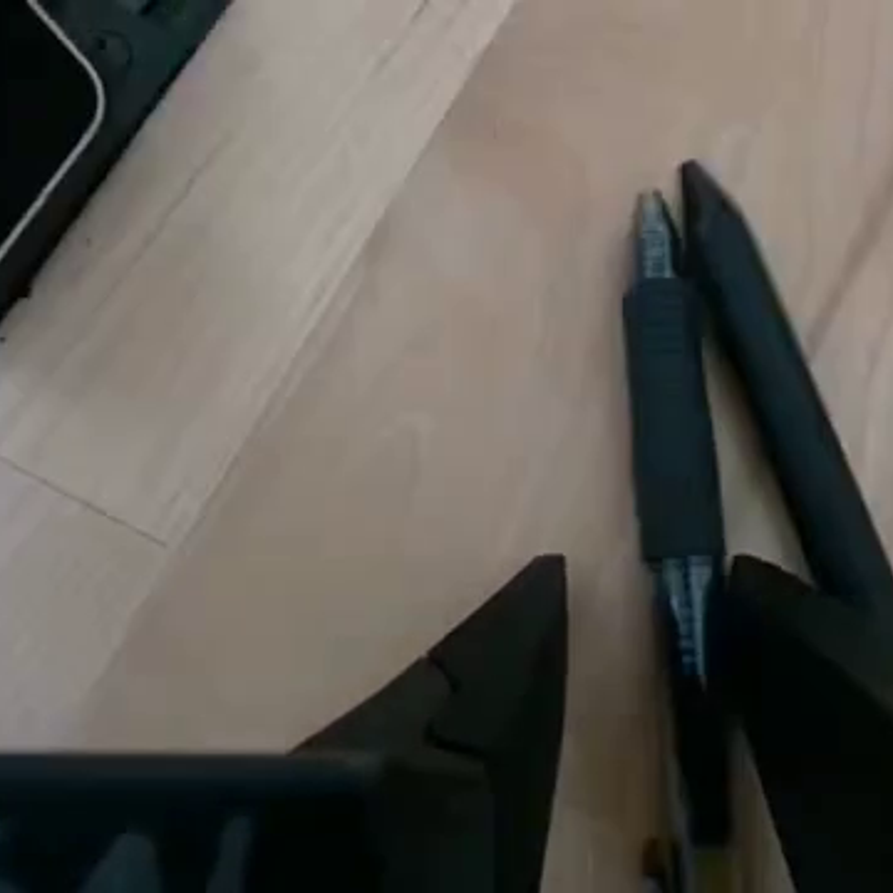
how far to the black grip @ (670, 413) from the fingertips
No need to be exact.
Distance is 4 cm.
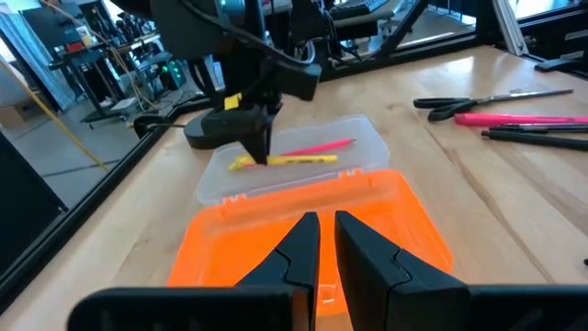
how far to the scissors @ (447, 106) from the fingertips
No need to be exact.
Distance is 40 cm.
